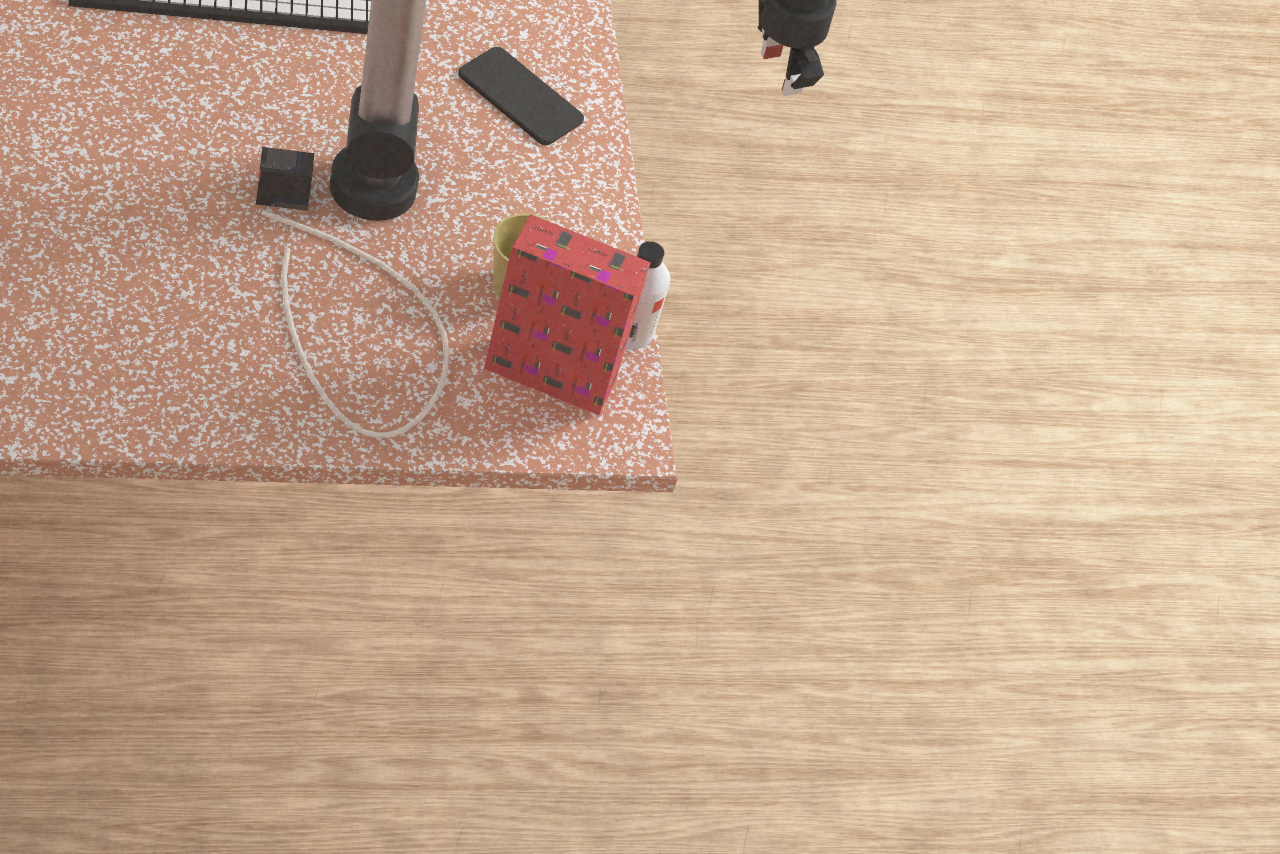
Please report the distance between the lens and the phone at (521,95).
3.38 m
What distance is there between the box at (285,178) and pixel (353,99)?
0.12 m
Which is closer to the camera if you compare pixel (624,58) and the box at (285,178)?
The box at (285,178)
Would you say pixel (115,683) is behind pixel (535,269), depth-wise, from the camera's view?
Yes
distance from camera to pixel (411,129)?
3.14 m
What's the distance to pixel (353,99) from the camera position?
3.17 m
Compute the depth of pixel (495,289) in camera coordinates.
3.18 m
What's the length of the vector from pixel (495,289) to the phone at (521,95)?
0.32 m
